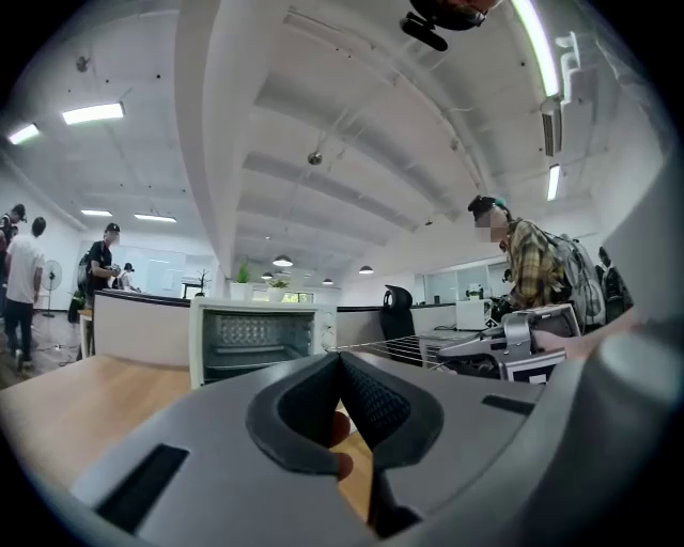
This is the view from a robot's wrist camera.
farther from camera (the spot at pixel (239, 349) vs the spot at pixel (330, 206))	the spot at pixel (330, 206)
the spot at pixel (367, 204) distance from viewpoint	4.16m
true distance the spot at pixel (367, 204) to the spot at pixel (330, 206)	1.00m
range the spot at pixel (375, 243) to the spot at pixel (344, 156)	3.63m
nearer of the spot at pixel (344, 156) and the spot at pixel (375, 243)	the spot at pixel (344, 156)
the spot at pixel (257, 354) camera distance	0.54m
